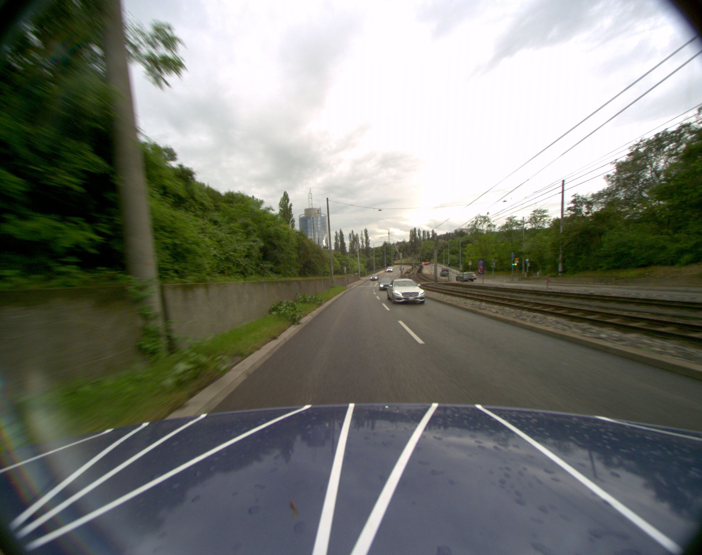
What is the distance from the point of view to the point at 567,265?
97.4ft

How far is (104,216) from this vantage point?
4765mm

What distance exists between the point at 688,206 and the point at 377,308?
23.9m

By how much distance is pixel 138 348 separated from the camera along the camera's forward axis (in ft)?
12.2

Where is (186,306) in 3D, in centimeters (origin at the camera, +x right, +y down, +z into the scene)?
(-332, 53, 493)

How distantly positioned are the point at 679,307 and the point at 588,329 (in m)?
6.22

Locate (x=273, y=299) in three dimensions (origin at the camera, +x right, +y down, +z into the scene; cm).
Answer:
(-319, 78, 994)

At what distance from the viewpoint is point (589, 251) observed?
26755 millimetres

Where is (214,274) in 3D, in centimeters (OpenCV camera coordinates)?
(-455, -18, 815)

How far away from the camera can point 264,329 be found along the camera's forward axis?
7093mm

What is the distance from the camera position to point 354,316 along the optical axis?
10.9 meters

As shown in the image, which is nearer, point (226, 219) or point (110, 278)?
point (110, 278)

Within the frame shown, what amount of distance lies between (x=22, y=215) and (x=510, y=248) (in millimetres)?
63964

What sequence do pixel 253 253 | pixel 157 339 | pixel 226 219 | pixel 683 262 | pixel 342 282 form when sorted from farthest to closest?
pixel 342 282 → pixel 683 262 → pixel 226 219 → pixel 253 253 → pixel 157 339

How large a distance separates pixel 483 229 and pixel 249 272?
222 ft

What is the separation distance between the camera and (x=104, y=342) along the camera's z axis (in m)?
3.27

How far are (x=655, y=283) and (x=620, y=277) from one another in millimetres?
3111

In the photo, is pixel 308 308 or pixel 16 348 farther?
pixel 308 308

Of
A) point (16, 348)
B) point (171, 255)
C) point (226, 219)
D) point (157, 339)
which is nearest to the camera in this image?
point (16, 348)

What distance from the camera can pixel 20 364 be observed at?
8.06 ft

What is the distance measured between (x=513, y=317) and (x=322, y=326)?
22.9 ft

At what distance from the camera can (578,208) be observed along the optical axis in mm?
27397

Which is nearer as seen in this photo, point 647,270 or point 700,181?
point 700,181
